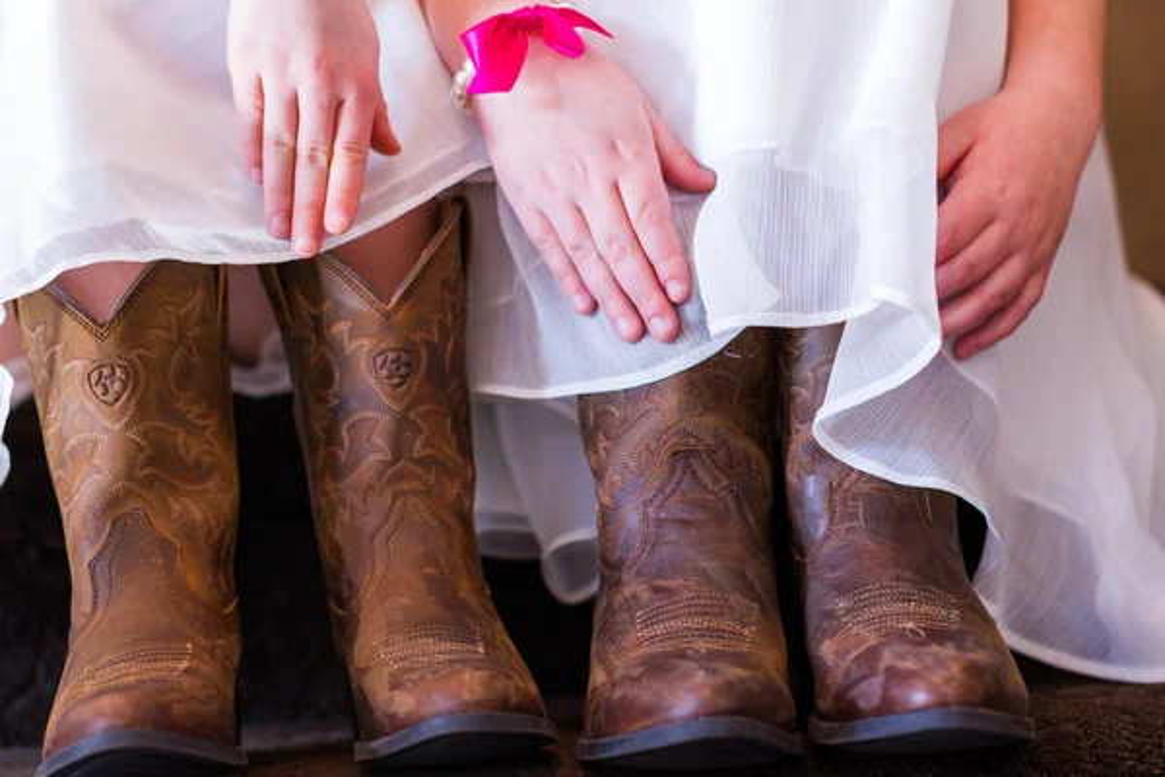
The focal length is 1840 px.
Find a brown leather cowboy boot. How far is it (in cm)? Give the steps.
Pixel: (402, 507)
Opposite edges: (336, 259), (449, 760)
Size in pixels = √((449 - 336)² + (760 - 259)²) = 514 px
Actual size ≈ 23.8 cm
Distance = focal length × actual size / size in pixels = 1840 × 23.8 / 514 = 85.2 cm
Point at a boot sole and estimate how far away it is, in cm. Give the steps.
Pixel: (925, 731)
Opposite edges: (810, 735), (1033, 727)
Size in pixels = √((1033 - 810)² + (735 - 727)²) = 223 px
Actual size ≈ 9.0 cm
Distance = focal length × actual size / size in pixels = 1840 × 9.0 / 223 = 74.3 cm
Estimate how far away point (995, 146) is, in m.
0.86
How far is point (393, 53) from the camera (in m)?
0.87
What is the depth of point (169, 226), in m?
0.79
